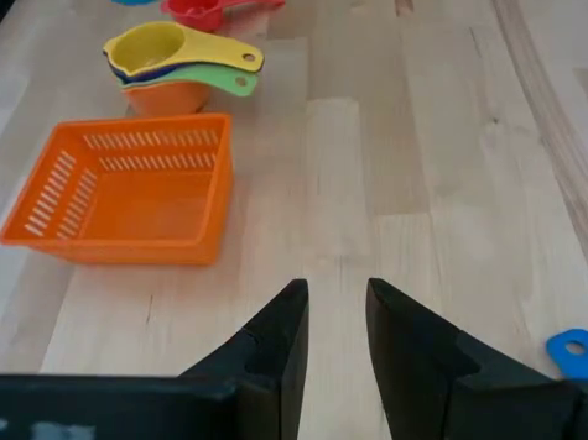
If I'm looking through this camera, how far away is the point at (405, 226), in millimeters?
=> Roughly 295mm from the viewpoint.
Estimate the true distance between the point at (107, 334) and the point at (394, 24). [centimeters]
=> Just about 39.7cm.
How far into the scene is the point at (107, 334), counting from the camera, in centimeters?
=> Looks like 28.9cm.
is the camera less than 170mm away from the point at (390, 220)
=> no
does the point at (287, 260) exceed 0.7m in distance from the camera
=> no
